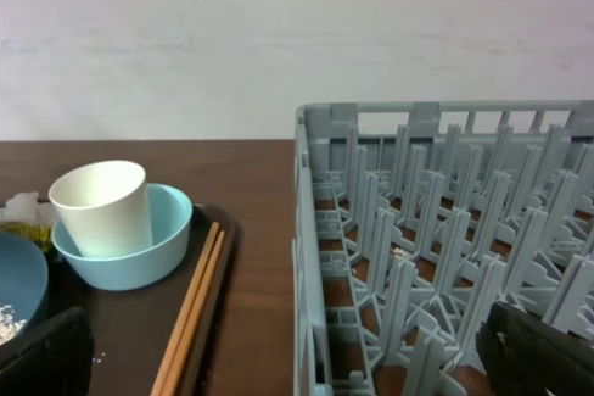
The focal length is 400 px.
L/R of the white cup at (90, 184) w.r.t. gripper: left
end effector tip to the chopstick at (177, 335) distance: 8.7 inches
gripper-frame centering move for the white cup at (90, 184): left 6.5 inches, then down 2.5 inches
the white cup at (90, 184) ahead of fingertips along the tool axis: 9.5 inches
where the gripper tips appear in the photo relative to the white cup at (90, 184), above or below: below
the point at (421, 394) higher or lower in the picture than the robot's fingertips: lower
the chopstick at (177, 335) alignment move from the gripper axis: left 3.0 inches, then down 5.7 inches
